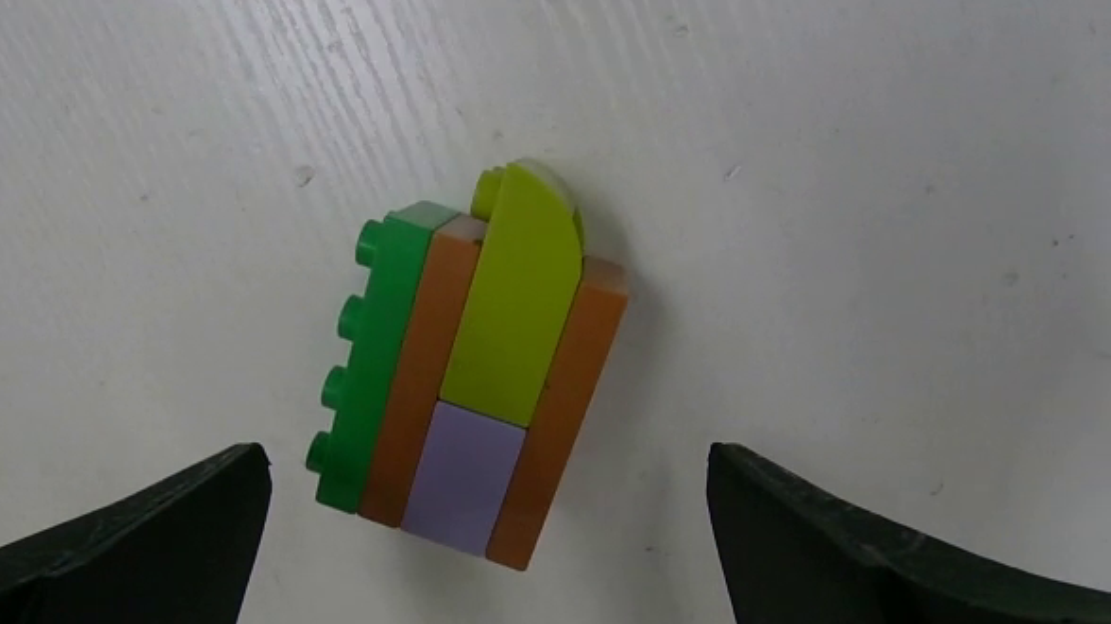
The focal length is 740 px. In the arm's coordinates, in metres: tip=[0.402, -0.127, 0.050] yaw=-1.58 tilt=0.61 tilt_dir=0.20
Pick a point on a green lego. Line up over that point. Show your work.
Green lego: pixel (390, 248)
Where the gripper would land: (484, 458)
Gap right in the image ≈ -0.017 m
Gap up in the image ≈ 0.043 m
Image right, in the arm's axes = (cos(yaw), sin(yaw)) = (cos(-1.58), sin(-1.58)) = (-0.009, -1.000)
Image up, in the arm's axes = (-sin(yaw), cos(yaw)) = (1.000, -0.009)
Move = gap right * image right + gap up * image up = -0.017 * (-0.009, -1.000) + 0.043 * (1.000, -0.009) = (0.043, 0.017) m
New position = tip + move = (0.402, -0.127) + (0.043, 0.017) = (0.445, -0.110) m
Distance to move = sqrt(0.043^2 + 0.017^2) = 0.046 m
Lined up before moving (within 0.02 m)? 0.046 >= 0.02, so no
